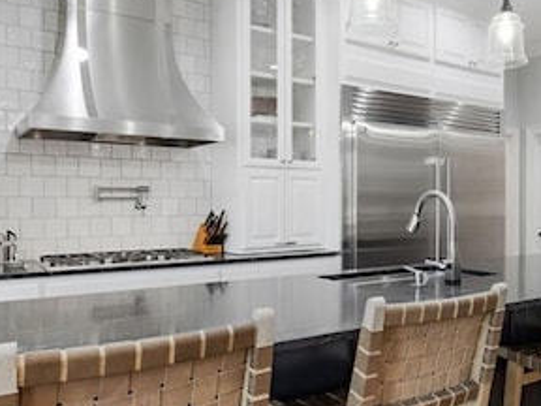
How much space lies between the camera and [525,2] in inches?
189

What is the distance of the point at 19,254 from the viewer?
3.70 m

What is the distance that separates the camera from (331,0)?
419 cm

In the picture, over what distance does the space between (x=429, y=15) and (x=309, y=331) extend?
3713 mm

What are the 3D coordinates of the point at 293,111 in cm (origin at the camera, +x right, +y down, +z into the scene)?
(18, -63, 418)

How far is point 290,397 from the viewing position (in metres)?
1.84

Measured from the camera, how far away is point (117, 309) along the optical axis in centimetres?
192

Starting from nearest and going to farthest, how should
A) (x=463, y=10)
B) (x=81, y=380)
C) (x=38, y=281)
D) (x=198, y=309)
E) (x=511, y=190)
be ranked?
(x=81, y=380) → (x=198, y=309) → (x=38, y=281) → (x=463, y=10) → (x=511, y=190)

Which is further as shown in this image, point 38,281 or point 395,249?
point 395,249

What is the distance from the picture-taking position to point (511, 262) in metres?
3.01

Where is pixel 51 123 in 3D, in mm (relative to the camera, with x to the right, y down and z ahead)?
(-1095, -403, 3252)

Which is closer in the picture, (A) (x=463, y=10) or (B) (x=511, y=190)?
(A) (x=463, y=10)

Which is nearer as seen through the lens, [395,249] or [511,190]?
[395,249]

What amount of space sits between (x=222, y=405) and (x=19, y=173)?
9.67 feet

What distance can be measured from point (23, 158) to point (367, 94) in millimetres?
2247

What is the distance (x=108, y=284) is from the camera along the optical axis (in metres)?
3.31

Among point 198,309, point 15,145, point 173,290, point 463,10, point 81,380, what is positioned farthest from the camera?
point 463,10

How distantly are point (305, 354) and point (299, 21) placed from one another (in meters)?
2.91

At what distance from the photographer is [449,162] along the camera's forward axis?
15.0 ft

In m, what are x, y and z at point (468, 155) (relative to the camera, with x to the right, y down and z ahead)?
(1.62, -0.39, 4.68)

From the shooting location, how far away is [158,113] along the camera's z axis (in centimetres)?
360

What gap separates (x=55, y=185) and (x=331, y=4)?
2174 mm

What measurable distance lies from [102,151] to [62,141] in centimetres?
23
